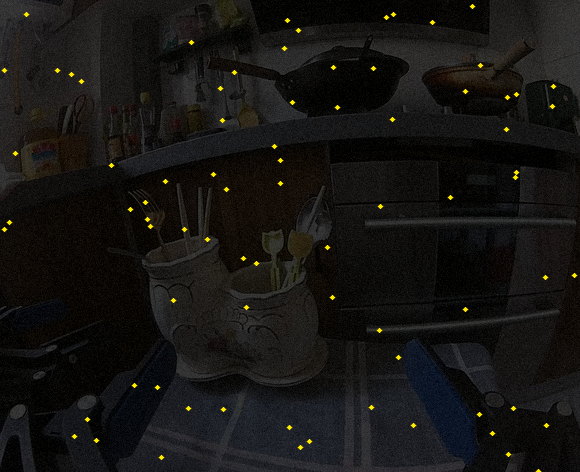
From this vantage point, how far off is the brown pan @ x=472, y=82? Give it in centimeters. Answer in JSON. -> {"result_cm": 53.5}
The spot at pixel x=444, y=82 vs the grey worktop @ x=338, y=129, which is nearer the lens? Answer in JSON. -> {"result": "grey worktop @ x=338, y=129"}
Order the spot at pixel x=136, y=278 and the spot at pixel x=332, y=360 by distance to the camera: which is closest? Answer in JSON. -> {"result": "spot at pixel x=332, y=360"}
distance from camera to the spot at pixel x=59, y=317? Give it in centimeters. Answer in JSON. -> {"result_cm": 18.5}
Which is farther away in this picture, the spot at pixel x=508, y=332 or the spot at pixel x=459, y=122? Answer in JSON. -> {"result": "spot at pixel x=508, y=332"}
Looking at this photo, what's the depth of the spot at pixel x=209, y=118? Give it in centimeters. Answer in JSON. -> {"result_cm": 105.2}
